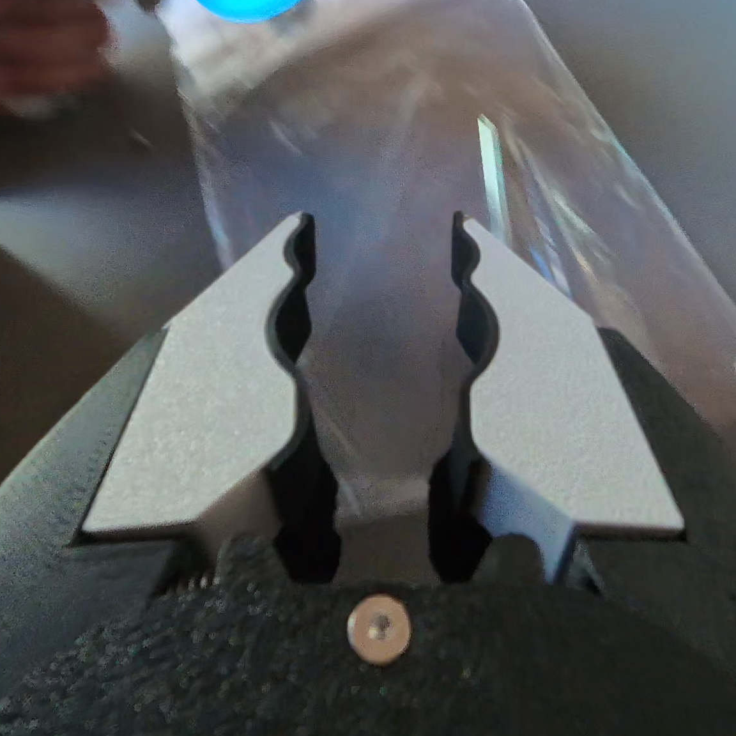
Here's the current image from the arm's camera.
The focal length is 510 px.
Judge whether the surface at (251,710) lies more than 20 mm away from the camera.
yep

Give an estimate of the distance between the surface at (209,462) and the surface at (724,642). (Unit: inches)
About 2.4 in apart.

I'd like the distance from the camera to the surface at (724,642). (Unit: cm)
Depth: 5.6 cm.

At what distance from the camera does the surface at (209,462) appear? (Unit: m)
That's 0.075 m.

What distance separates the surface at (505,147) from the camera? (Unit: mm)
Maybe 208 mm.

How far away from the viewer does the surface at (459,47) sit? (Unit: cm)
The surface at (459,47) sits about 22.5 cm away.

